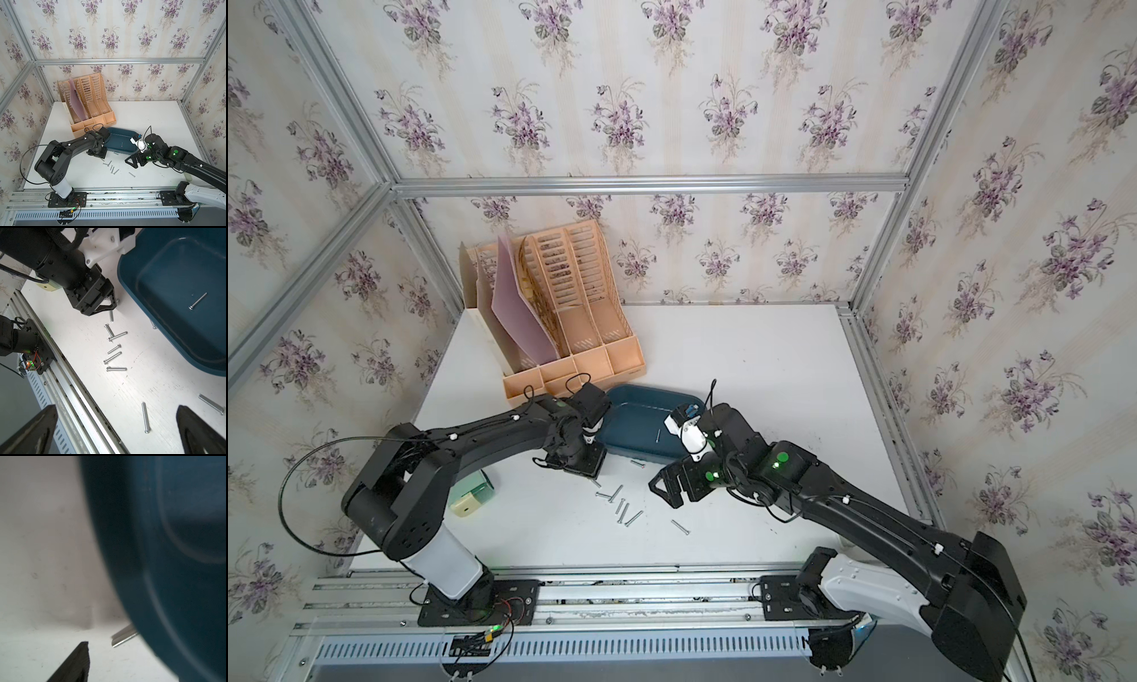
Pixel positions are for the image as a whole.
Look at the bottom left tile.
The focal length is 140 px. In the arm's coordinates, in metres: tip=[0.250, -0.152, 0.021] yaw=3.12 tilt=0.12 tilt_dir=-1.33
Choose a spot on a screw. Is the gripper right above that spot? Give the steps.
Screw: pixel (123, 638)
Going straight down, the gripper lands at: (134, 632)
Offset right in the image ≈ -0.009 m
Offset up in the image ≈ -0.007 m
Image right, in the arm's axes = (cos(yaw), sin(yaw)) = (cos(3.12), sin(3.12)) = (-1.000, 0.022)
Image up, in the arm's axes = (-sin(yaw), cos(yaw)) = (-0.022, -1.000)
Move = offset right · image right + offset up · image up = -0.009 · (-1.000, 0.022) + (-0.007) · (-0.022, -1.000) = (0.009, 0.007) m
Target = tip + move = (0.250, -0.152) + (0.009, 0.007) = (0.259, -0.145) m
Length of the move = √(0.009² + 0.007²) = 0.011 m
Lined up (within 0.02 m)? 0.011 < 0.02, so yes
